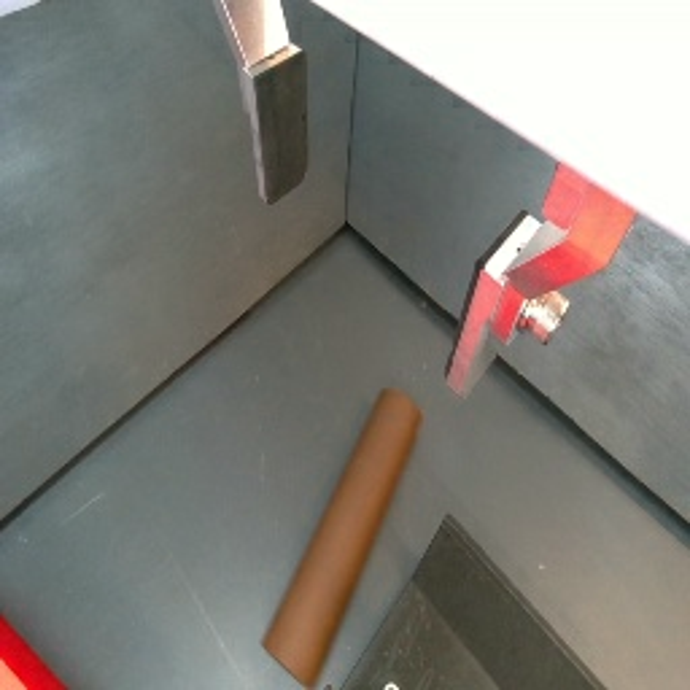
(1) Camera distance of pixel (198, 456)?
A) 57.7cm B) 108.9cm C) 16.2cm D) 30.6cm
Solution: D
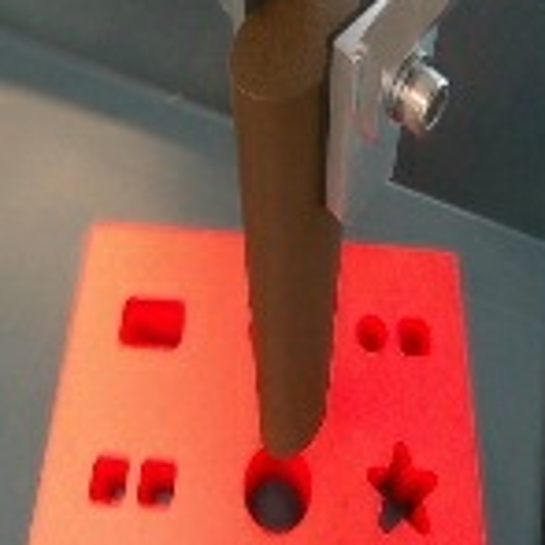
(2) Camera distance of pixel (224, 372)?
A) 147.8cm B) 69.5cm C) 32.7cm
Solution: C
